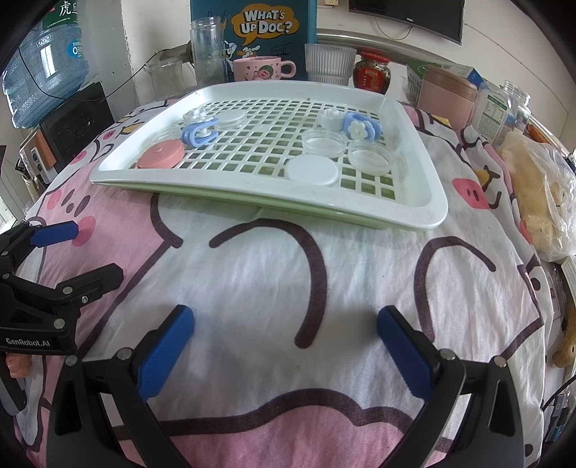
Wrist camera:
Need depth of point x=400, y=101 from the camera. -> 0.371 metres.
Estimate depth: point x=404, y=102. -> 0.370 metres.
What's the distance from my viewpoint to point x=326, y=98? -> 0.254 metres.
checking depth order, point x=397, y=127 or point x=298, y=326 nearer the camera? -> Point x=298, y=326.
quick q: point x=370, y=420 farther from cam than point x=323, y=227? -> No.
